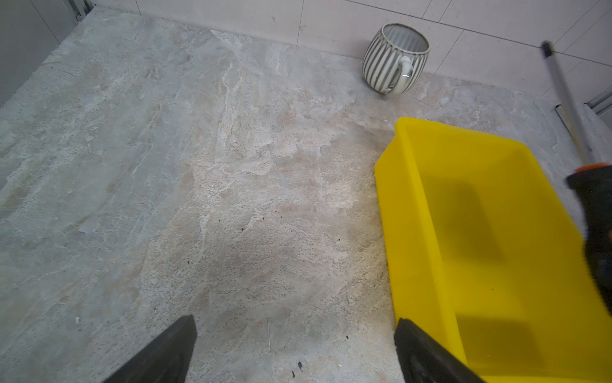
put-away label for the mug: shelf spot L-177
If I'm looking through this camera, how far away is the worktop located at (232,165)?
25.5 cm

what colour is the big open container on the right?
bright yellow

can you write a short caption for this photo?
a striped mug and an open plastic container sit on a grey stone-look surface.

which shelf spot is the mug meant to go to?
L-177

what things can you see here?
a striped mug, an empty plastic bin, a grey surface, wall tiles, dark gripper tips and a blurry dark object with a rod

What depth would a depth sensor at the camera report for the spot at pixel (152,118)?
26.9 cm

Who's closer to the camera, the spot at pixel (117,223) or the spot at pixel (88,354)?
the spot at pixel (88,354)

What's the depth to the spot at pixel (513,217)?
26.3 cm

